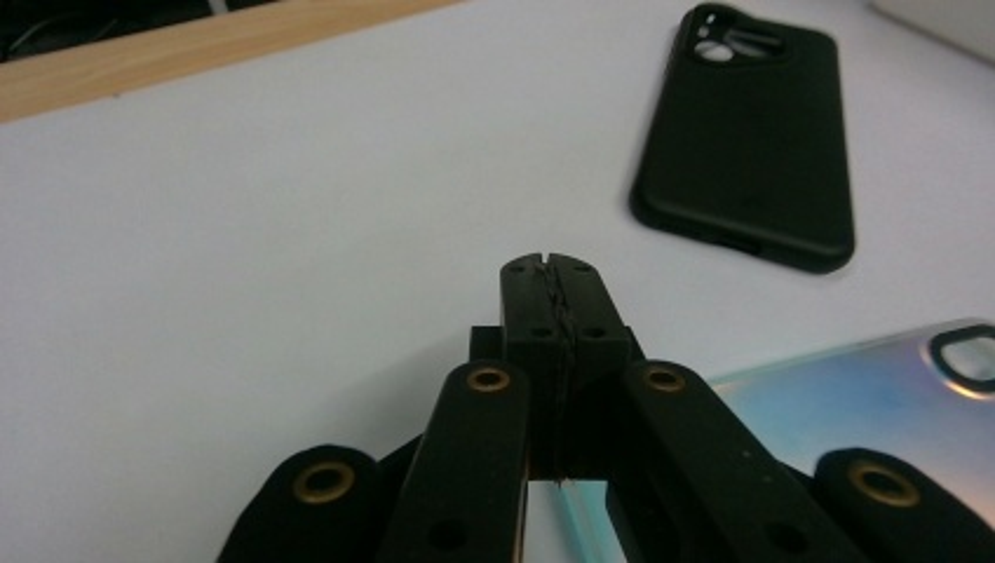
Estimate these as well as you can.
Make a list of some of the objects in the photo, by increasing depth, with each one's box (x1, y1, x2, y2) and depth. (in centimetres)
- iridescent phone case: [563, 319, 995, 563], 14.7 cm
- black phone case: [631, 5, 857, 272], 19.8 cm

